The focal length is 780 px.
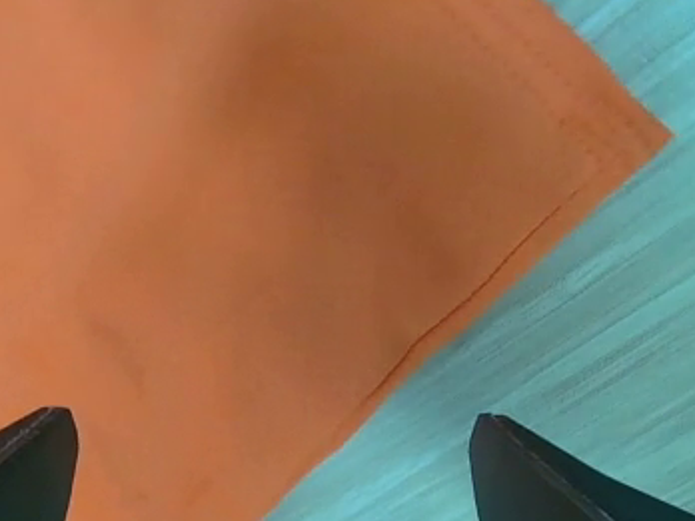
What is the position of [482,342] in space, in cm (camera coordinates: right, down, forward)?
(3.5, 2.2, 20.6)

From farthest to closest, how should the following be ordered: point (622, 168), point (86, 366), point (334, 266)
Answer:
point (86, 366) > point (334, 266) > point (622, 168)

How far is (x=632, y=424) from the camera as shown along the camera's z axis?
202 millimetres

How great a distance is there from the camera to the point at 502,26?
18.8cm

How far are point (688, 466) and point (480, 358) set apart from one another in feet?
0.192

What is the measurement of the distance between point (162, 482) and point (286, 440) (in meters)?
0.046

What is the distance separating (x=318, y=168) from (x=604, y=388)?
0.092 metres

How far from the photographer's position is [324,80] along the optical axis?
200mm

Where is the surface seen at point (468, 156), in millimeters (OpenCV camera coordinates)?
(29, -25, 196)

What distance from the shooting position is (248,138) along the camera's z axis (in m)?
0.208

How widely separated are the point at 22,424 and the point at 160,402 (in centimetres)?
10.5

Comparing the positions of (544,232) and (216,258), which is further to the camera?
(216,258)

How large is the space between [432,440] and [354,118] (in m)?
0.089

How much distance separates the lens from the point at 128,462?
239 millimetres

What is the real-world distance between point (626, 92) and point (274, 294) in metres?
0.100

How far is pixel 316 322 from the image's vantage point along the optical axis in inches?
8.46

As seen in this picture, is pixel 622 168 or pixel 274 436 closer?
pixel 622 168

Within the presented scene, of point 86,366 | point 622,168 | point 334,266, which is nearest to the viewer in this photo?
point 622,168

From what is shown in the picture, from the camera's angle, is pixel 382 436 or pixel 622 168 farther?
pixel 382 436

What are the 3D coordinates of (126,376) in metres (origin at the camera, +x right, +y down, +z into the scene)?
(-0.068, 0.035, 0.233)

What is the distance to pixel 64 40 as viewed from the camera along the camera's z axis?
213mm

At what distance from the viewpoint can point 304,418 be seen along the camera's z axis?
0.728ft

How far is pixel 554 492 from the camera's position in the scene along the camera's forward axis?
107 millimetres
